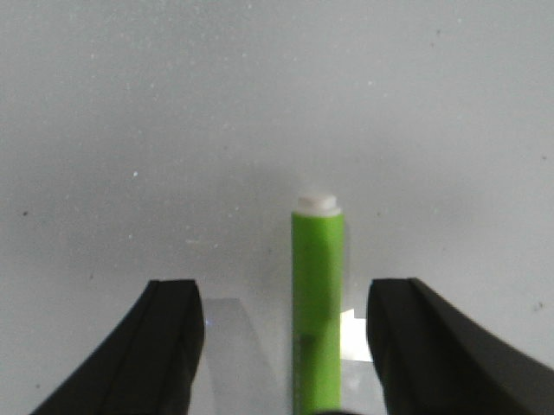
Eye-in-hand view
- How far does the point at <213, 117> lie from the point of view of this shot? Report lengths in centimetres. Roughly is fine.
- Roughly 14 centimetres
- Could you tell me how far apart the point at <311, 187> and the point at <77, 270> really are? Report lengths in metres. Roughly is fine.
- Roughly 0.08 metres
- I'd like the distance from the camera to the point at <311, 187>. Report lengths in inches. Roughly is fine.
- Roughly 6 inches
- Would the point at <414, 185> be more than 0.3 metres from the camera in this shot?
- Nope
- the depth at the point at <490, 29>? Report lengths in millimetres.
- Roughly 137 millimetres
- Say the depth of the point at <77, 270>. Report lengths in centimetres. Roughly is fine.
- Roughly 15 centimetres
